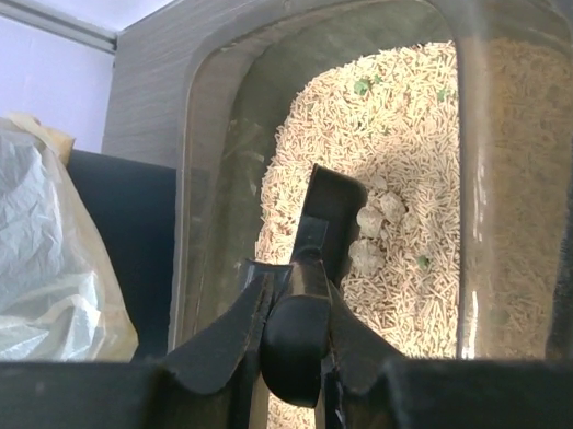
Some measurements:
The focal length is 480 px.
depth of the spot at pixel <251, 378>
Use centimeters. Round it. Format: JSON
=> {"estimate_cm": 8}
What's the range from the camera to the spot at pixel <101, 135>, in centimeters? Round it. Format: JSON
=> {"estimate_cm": 84}
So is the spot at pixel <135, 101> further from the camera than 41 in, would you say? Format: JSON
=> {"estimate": false}
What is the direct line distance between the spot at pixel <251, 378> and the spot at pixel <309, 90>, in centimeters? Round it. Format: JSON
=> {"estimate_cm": 30}
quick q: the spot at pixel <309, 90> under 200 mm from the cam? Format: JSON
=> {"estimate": false}
